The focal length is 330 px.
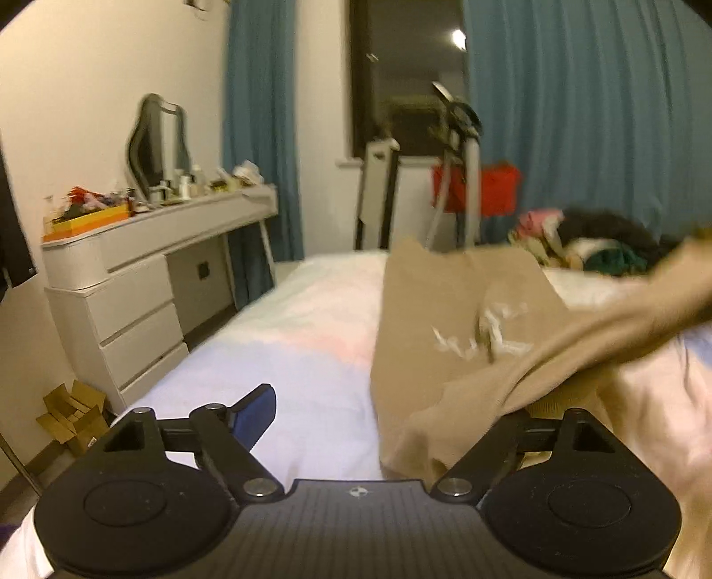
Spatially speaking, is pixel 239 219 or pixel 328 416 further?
pixel 239 219

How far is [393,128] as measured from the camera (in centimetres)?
162.1

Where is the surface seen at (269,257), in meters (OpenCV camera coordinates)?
(-0.481, -0.283, 1.716)

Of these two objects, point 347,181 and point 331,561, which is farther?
point 347,181

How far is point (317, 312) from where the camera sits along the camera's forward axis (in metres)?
0.444

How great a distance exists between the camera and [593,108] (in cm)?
106.1

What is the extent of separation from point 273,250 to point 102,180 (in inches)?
40.81

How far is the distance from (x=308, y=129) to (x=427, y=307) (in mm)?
1584

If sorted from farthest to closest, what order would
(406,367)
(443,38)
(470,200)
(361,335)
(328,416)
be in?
(443,38) → (470,200) → (361,335) → (406,367) → (328,416)

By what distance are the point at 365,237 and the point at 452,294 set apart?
0.997 m

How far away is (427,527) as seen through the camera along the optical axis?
4.9cm

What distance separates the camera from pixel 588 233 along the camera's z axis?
1010 millimetres

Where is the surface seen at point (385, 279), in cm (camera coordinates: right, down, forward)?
(4.0, -4.6, 50.8)

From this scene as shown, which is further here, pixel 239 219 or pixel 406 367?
pixel 239 219

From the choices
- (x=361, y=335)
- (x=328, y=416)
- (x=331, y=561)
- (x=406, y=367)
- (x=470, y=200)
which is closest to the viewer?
(x=331, y=561)

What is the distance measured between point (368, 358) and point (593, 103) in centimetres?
168.3

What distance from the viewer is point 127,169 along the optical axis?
1.043 m

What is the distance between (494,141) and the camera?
1313 mm

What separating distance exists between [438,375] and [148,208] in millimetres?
1178

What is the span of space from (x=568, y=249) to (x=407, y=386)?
1131 mm

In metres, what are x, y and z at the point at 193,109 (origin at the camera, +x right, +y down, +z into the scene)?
(-0.876, -1.059, 1.343)

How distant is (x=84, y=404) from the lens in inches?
30.34

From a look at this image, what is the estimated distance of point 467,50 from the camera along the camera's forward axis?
3.654 ft
